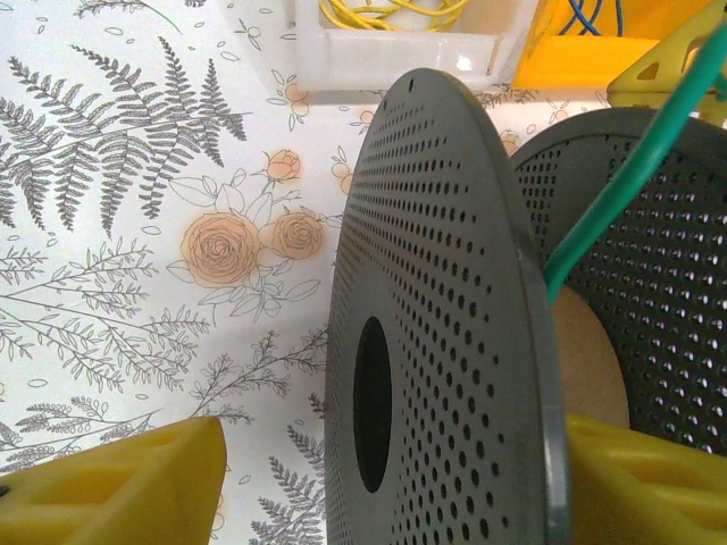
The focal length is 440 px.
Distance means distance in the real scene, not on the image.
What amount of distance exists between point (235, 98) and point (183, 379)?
0.507 ft

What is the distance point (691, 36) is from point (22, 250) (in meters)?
0.283

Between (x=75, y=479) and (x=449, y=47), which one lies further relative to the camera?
(x=449, y=47)

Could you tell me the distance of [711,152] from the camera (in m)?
0.127

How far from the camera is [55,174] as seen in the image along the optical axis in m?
0.222

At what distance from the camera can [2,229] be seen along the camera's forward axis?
8.43 inches

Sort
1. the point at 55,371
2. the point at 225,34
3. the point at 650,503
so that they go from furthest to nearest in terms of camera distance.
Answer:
1. the point at 225,34
2. the point at 55,371
3. the point at 650,503

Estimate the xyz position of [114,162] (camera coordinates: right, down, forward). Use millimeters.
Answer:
(-132, -57, 228)

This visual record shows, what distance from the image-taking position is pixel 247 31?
25.0cm

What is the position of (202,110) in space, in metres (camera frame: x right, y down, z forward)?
(-0.090, -0.089, 0.240)

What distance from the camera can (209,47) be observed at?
245mm

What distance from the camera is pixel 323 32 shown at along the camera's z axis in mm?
210

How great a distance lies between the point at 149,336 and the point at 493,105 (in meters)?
0.243

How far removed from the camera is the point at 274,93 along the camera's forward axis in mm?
250

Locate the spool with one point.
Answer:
(443,341)

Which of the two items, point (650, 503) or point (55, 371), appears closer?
point (650, 503)

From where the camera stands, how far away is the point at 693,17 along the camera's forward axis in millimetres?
126

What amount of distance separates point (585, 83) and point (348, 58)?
0.145 meters
